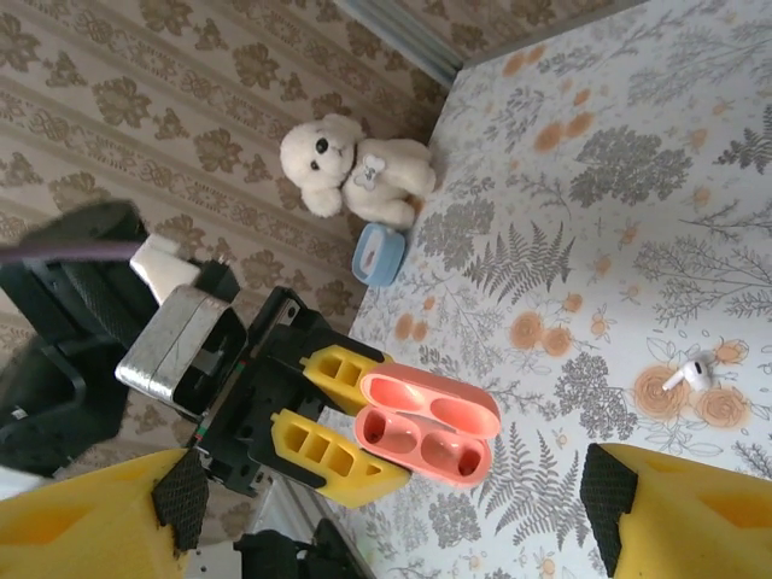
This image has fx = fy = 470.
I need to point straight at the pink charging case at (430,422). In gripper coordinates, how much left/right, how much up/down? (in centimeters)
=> Right 1.7 cm / down 6.5 cm
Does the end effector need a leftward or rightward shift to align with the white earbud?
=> Right
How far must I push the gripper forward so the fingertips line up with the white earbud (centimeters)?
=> 20.0 cm
